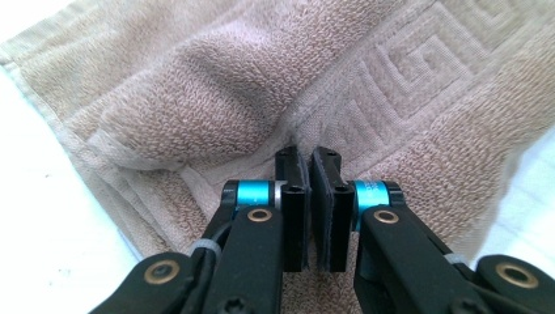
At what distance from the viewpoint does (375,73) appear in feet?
0.40

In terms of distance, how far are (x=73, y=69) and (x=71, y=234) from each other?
0.11 m

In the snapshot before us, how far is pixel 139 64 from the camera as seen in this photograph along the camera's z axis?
17.8 cm

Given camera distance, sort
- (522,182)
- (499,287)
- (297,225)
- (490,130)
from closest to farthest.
(499,287), (297,225), (490,130), (522,182)

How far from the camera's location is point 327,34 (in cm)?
10.4

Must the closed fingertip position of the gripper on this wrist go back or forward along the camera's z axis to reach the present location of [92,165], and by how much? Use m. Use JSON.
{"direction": "forward", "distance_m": 0.028}

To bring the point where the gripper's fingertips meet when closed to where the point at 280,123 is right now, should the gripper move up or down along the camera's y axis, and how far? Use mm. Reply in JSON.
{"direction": "up", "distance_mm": 19}

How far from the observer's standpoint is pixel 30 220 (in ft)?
0.45

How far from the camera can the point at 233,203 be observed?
80 mm

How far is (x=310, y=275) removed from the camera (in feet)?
0.30

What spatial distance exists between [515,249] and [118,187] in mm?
175

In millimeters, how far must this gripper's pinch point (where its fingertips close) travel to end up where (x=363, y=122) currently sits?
33

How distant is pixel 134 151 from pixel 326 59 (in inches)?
3.02

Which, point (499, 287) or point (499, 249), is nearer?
point (499, 287)

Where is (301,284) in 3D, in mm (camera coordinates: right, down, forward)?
(8, 42, 91)

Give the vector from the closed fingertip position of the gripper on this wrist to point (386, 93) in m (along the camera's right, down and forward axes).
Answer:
(0.036, -0.033, 0.007)

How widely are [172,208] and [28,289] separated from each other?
0.257ft

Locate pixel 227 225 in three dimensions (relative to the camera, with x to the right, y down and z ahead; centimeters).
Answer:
(-1.3, 1.8, 7.2)

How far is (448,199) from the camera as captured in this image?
0.10 metres

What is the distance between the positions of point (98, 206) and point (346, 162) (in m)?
0.12

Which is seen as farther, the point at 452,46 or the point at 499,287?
the point at 452,46

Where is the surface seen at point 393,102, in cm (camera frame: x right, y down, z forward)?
(4.9, -2.2, 11.8)

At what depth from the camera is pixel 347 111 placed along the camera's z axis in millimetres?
118

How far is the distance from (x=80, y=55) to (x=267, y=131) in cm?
15.9

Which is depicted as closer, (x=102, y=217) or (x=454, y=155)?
(x=454, y=155)

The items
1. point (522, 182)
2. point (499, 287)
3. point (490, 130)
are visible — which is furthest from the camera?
point (522, 182)

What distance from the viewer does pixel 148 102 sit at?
0.326 feet
